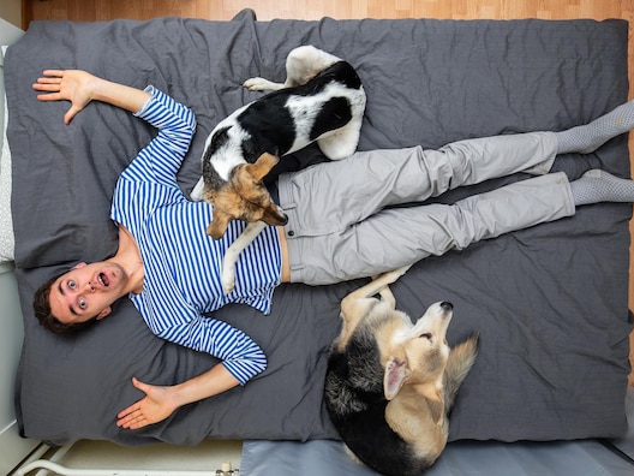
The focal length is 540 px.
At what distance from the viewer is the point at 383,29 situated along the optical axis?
269 centimetres

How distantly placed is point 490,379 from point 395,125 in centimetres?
133

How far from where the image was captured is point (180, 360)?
2.65 meters

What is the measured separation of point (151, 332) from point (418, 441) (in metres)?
1.34

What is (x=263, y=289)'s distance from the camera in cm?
257

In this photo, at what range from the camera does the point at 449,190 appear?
2.69 metres

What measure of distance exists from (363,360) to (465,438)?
2.40 ft

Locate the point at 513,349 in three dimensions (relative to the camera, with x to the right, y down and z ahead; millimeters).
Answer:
(962, 545, 2704)

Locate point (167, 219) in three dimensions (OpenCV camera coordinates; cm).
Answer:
(-68, -8, 246)

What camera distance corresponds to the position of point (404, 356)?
95.6 inches

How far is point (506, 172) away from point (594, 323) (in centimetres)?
88

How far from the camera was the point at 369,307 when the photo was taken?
2.53 metres

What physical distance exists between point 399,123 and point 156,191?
1202 mm

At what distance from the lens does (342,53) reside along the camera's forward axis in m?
2.67

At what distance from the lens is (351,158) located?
255 centimetres

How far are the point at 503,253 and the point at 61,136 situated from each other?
7.18ft

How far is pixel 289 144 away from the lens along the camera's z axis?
7.64ft

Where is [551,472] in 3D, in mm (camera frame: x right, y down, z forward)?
(1102, 1104, 2598)
